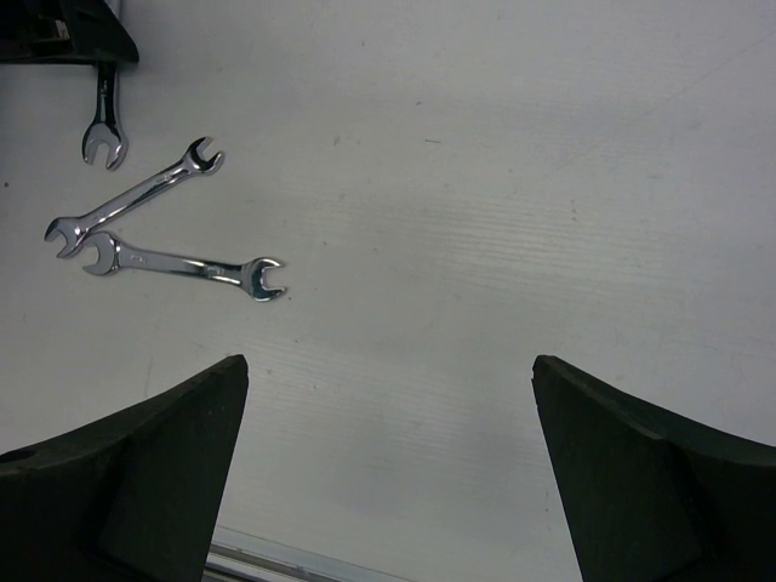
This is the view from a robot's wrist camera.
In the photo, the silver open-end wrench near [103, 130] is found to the left of the gripper.
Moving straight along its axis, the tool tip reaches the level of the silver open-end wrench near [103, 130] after 9 inches.
